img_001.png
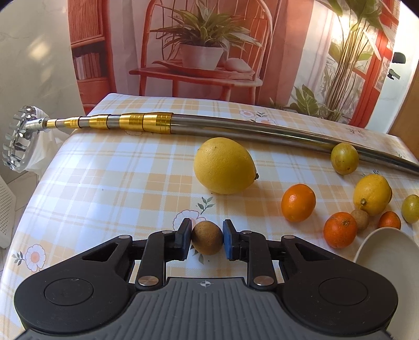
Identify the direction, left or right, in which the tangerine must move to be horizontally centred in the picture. left
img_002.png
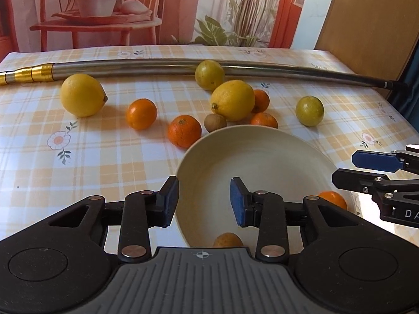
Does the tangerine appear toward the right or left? left
